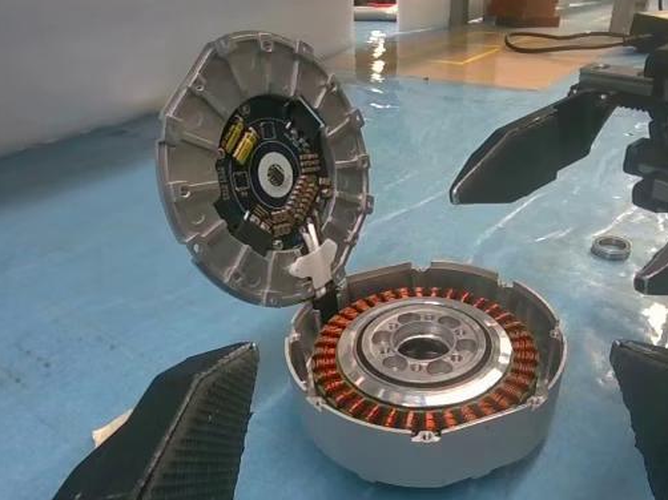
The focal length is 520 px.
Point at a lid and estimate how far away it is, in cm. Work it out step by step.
Pixel: (264, 158)
Edges: (254, 33), (272, 305)
Span in pixels = sqrt((272 - 254)**2 + (305 - 33)**2) = 273 px
Actual span ~ 9.0 cm
Distance from the camera = focal length * actual span / span in pixels = 520 * 9.0 / 273 = 17.1 cm
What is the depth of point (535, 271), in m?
0.27
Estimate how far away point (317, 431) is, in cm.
16.0
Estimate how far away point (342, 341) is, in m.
0.18
